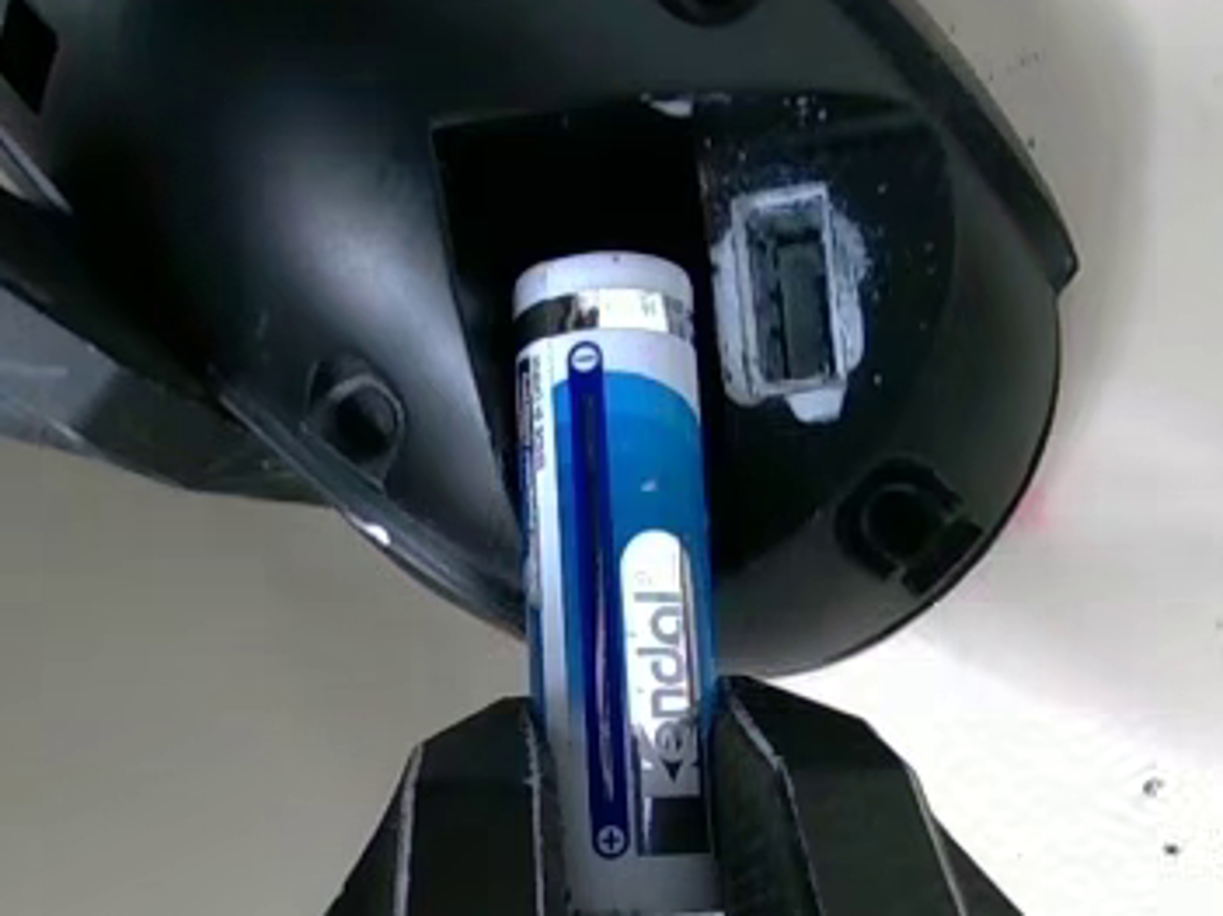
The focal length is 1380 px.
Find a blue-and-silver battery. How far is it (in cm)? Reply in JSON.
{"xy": [608, 318], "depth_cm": 9.4}
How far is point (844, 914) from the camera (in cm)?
6.9
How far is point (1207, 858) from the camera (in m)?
0.113
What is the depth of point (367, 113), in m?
0.096
